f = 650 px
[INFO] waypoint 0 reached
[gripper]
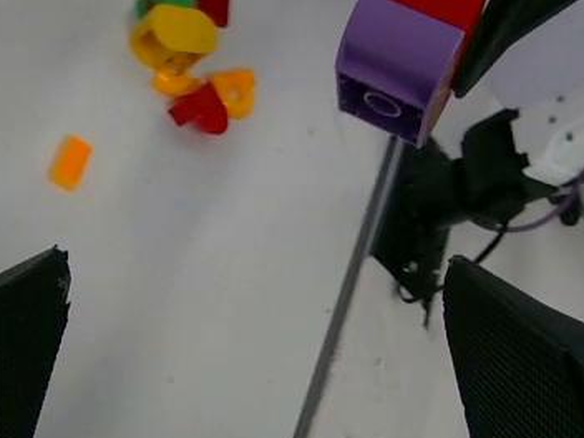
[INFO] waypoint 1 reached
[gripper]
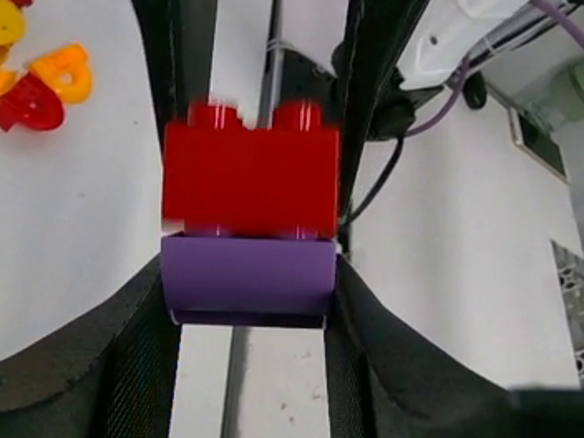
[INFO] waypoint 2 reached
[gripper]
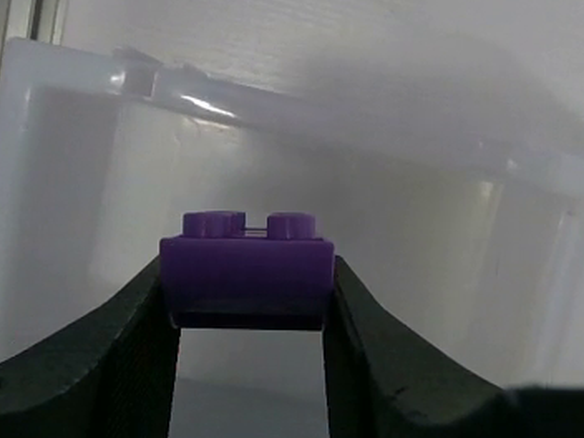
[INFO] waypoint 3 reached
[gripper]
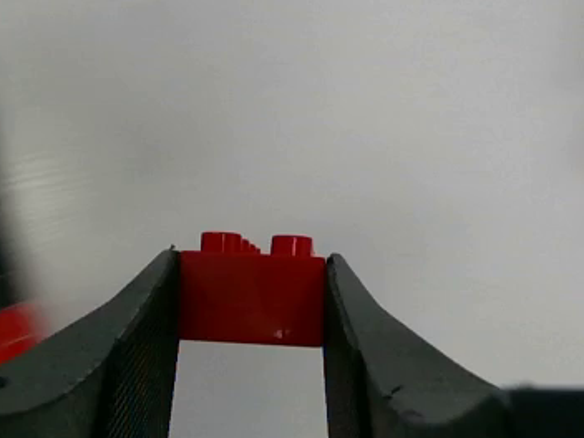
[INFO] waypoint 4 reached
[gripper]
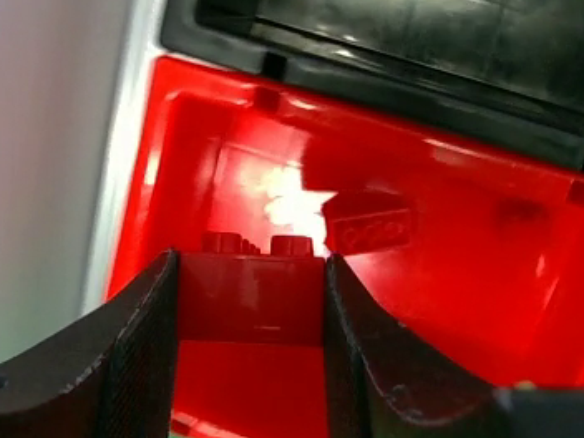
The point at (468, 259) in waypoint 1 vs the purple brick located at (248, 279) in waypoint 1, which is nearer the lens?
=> The purple brick located at (248, 279) in waypoint 1.
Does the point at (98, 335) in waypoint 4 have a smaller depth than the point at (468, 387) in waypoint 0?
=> Yes.
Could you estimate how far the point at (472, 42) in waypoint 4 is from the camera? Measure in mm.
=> 238 millimetres.
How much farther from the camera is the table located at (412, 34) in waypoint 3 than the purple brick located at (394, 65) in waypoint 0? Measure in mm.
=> 267 millimetres.
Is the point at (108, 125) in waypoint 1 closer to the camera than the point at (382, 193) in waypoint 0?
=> Yes.
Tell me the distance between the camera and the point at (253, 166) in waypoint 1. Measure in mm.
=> 116 millimetres.
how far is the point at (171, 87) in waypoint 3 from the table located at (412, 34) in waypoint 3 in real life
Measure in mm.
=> 176 millimetres.
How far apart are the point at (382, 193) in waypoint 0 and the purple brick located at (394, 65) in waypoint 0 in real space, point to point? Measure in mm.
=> 473 millimetres.
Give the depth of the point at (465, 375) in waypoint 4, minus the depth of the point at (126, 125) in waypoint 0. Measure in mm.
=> -372 millimetres.
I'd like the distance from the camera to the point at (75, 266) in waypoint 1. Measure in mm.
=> 421 millimetres.
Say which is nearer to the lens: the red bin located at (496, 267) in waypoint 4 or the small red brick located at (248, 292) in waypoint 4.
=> The small red brick.
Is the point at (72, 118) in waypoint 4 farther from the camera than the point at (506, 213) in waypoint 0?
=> No.
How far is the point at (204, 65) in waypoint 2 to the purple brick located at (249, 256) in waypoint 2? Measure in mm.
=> 133 millimetres.
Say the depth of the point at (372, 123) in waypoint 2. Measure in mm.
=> 235 millimetres.
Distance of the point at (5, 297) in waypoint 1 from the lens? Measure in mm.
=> 382 millimetres.
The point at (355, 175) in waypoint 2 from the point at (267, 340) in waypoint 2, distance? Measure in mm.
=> 71 millimetres.
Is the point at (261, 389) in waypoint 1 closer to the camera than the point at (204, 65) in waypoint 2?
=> No.
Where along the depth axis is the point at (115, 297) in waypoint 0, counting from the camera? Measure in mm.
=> 410 millimetres.
